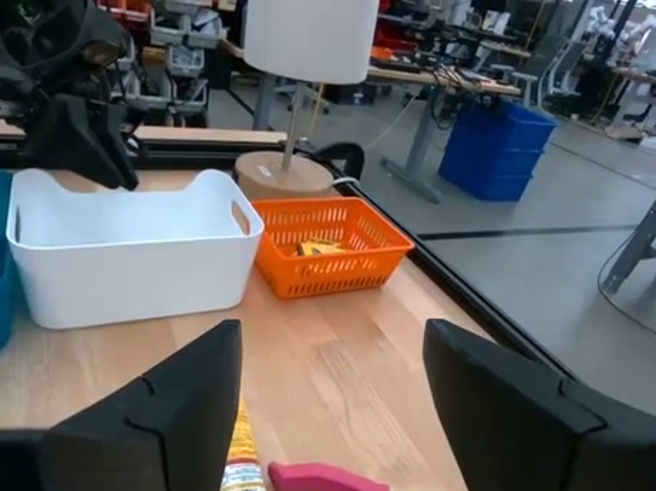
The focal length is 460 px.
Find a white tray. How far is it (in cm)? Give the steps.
Position in the image: (130, 255)
Opposite edges: (11, 248), (255, 250)
Size in pixels = √((255 − 11)² + (250 − 248)²) = 244 px
True size ≈ 17.8 cm
Distance = focal length × true size ÷ size in pixels = 460 × 17.8 ÷ 244 = 33.6 cm
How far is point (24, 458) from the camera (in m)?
0.04
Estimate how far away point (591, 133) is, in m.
5.42
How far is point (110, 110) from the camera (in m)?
0.39
